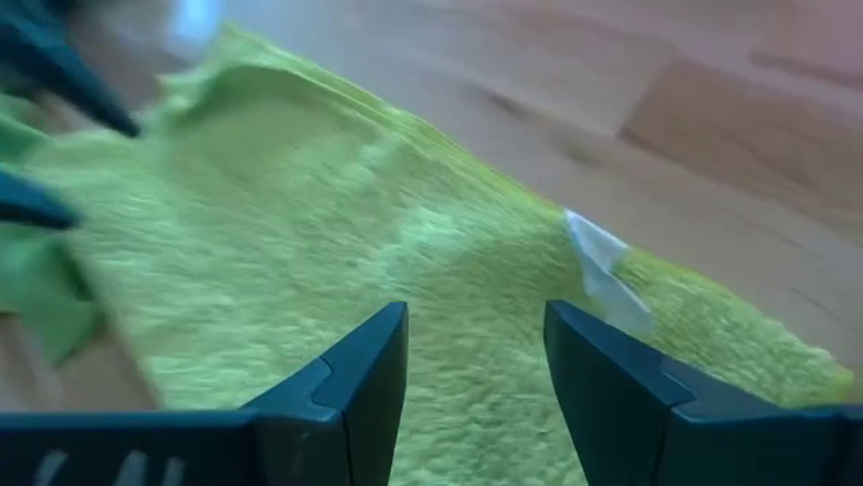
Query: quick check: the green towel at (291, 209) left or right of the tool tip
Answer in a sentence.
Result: From the hand's current position, the green towel at (291, 209) is to the left.
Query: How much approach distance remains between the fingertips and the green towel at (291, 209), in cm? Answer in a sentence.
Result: Projected onto the approach axis, the distance from the fingertips to the green towel at (291, 209) comes to 8.6cm.
